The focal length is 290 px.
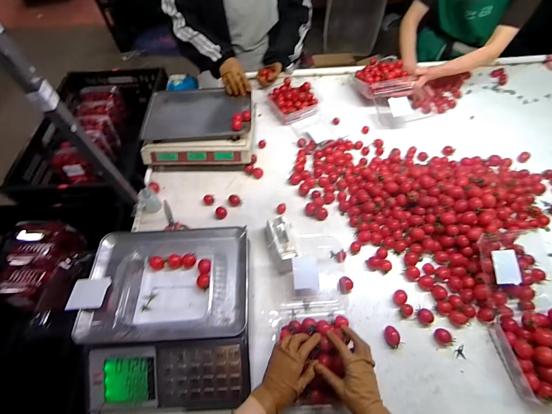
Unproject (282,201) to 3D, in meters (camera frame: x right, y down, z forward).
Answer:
(0.020, -0.016, 0.851)

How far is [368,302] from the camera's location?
2.230 ft

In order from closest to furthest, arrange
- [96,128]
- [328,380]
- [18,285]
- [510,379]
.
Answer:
[328,380] → [510,379] → [18,285] → [96,128]

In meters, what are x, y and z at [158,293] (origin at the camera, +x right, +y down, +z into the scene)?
(-0.245, 0.181, 0.595)

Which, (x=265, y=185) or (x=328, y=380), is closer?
(x=328, y=380)

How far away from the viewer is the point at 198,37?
941 mm

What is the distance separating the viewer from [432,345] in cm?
63.6

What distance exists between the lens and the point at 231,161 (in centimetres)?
86.4

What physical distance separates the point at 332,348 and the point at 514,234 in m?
0.586

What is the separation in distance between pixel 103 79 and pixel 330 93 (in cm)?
89.7

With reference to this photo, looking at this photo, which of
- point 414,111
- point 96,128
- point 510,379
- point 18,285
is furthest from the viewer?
point 96,128

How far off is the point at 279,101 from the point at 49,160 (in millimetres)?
835

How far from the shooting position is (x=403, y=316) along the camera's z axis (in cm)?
66.7

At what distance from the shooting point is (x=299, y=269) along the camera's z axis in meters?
0.681

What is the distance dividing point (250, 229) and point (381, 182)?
1.309 feet

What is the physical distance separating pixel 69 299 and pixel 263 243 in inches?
17.23

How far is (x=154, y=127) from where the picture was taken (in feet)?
2.881

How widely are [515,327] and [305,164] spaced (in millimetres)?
643

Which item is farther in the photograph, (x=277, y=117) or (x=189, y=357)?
(x=277, y=117)

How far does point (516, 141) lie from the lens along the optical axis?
36.46 inches

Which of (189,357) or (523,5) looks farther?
(523,5)

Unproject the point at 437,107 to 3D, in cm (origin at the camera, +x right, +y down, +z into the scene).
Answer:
(56.3, -34.6, 99.7)

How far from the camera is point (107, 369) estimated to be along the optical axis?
56.5 centimetres
